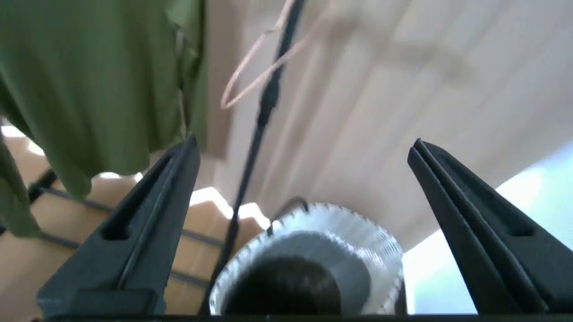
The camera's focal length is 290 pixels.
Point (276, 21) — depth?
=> 637 mm
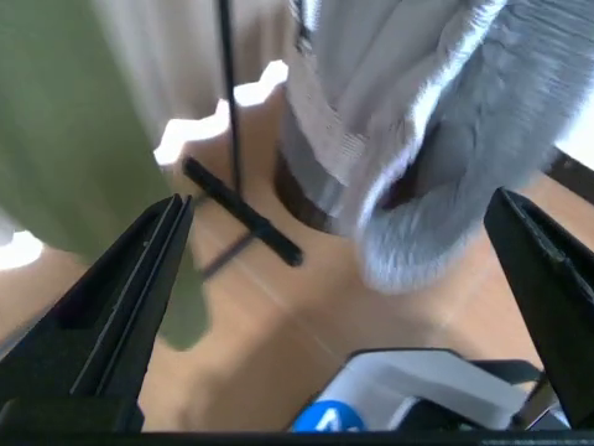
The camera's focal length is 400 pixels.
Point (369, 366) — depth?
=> 575 mm
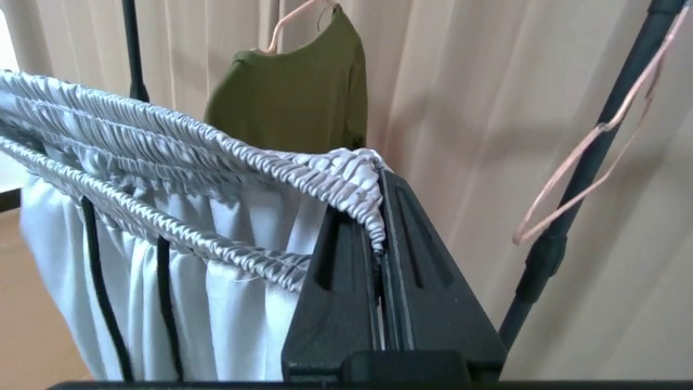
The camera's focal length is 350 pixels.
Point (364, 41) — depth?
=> 582 mm
